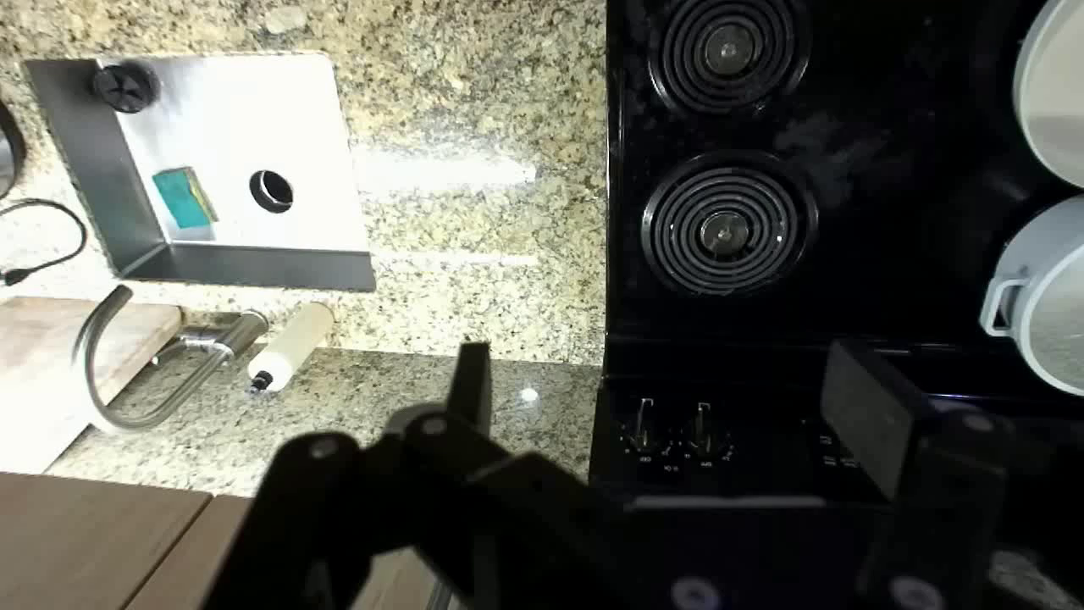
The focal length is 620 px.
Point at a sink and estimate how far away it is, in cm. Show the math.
Location: (228, 152)
Edges: (70, 177), (355, 172)
Apparent size = sqrt((355 - 70)^2 + (177 - 172)^2) = 285 px
Physical size: about 43.7 cm
Depth = focal length * physical size / apparent size = 620 * 43.7 / 285 = 95.1 cm
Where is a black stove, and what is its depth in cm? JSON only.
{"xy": [848, 170], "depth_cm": 76.4}
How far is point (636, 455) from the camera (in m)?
0.780
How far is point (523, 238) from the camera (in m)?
0.918
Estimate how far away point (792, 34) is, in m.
0.698
